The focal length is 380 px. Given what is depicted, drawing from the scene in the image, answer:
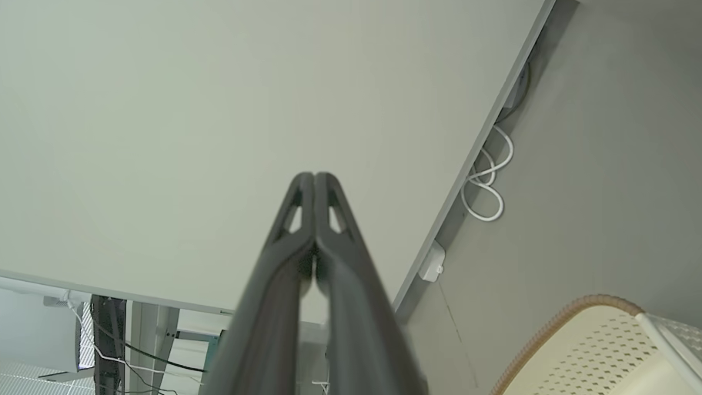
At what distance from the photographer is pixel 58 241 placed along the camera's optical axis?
0.806 metres

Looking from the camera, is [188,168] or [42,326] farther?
[42,326]

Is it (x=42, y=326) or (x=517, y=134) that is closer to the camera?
(x=517, y=134)

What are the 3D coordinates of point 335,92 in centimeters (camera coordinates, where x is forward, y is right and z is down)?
(70.7, -3.0, -20.1)

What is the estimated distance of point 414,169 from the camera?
2.705ft

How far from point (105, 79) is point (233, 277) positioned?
529 millimetres

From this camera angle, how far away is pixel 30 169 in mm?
704

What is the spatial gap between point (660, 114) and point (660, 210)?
0.442 feet

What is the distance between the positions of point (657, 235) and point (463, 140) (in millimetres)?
371

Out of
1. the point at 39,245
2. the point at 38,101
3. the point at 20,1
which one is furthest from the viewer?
the point at 39,245

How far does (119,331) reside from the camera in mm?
1037

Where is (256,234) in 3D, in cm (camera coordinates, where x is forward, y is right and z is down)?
(86.0, -21.8, 8.4)

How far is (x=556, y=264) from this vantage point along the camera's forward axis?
0.667 metres

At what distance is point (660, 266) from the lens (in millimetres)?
508

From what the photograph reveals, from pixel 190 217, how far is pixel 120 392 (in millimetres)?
767

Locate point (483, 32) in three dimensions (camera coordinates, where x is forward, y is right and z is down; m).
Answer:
(0.685, 0.243, -0.302)

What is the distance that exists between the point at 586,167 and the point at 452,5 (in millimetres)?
353

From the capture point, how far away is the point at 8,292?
3.137ft

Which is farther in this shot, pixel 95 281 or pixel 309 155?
pixel 95 281

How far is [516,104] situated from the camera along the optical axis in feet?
2.696

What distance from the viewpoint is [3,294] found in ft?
3.148

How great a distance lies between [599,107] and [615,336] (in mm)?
364

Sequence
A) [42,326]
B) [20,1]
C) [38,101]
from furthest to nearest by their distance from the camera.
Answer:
[42,326] → [38,101] → [20,1]
